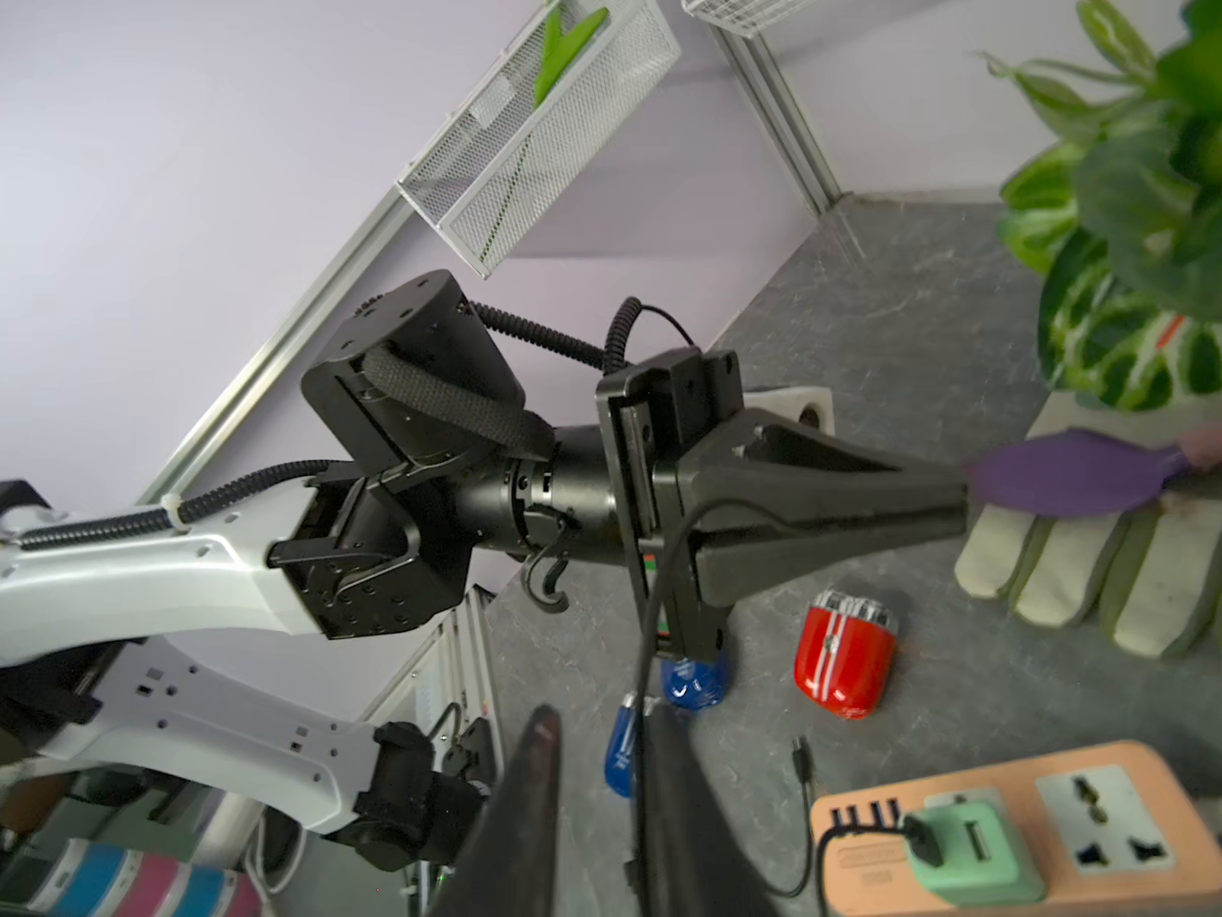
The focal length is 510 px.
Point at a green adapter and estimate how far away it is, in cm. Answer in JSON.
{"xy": [984, 870], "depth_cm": 20.4}
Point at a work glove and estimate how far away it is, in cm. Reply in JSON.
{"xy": [1202, 587], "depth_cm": 25.2}
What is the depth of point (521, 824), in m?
0.07
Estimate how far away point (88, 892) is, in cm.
56.8
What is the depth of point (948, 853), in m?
0.21
